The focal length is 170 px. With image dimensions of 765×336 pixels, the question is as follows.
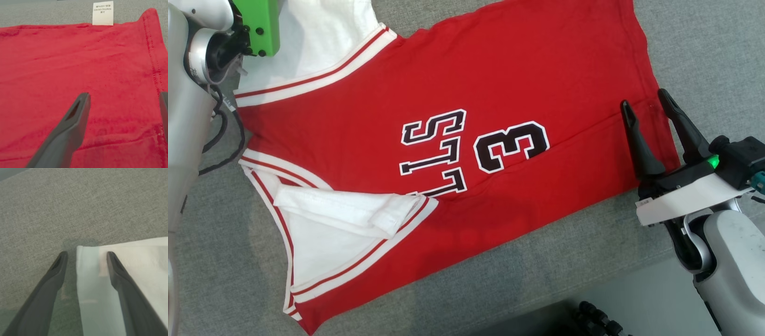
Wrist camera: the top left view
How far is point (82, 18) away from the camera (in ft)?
0.853

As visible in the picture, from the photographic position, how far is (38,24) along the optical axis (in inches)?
10.47

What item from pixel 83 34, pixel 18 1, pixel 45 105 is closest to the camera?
pixel 45 105

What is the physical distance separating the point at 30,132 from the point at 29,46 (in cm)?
11.5

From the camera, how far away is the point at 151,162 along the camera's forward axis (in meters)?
0.107

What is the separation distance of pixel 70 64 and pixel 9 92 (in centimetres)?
6.2

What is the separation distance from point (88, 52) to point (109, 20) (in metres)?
0.058

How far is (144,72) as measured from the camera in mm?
156

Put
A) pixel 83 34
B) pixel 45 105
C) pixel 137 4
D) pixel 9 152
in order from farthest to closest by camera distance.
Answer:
pixel 137 4 → pixel 83 34 → pixel 45 105 → pixel 9 152

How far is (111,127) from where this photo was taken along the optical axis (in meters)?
0.129

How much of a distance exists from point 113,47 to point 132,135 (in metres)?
0.104

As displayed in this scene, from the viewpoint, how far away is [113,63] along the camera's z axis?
0.572 feet

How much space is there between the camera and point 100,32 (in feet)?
0.695

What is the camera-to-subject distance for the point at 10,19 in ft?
0.980

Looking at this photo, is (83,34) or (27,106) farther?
(83,34)

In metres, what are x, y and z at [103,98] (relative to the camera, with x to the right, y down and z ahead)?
(0.017, 0.012, 0.148)

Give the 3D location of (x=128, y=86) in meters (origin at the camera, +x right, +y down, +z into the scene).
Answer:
(0.039, 0.002, 0.151)

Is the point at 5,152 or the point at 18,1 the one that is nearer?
the point at 5,152

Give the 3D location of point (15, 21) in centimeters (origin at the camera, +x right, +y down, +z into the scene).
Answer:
(-10.2, -9.6, 28.8)

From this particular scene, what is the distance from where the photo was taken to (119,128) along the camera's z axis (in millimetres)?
126

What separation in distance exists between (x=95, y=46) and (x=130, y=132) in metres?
0.109

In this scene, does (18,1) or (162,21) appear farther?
(18,1)

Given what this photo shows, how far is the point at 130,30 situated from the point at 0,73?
148mm
